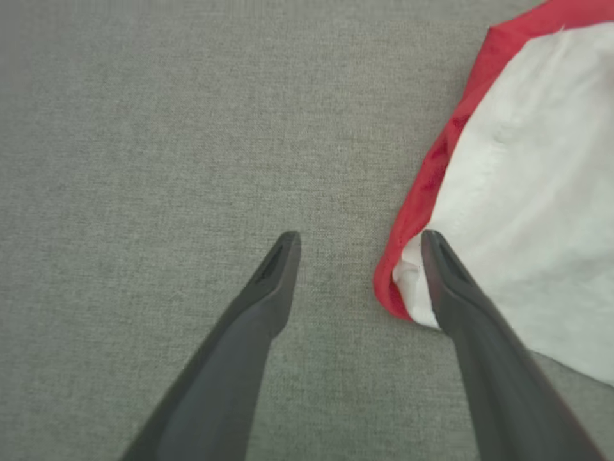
- Please report the distance between the lens and the white sleeve at (552,211). Tell me briefly.
- It's roughly 10.8 cm from the lens.
- Find the distance between pixel (31,148) and the camera. Tell me briefly.
- About 18.0 cm.
- how far the white sleeve at (552,211) from pixel (255,16)
Tell me briefly.
- It's about 19.5 cm.
- Distance of pixel (19,36) relative to pixel (240,139)? Tell me briefly.
- My estimate is 19.4 cm.
- distance from camera to pixel (463,180)? Tell me briefly.
- 11.4 cm or so.
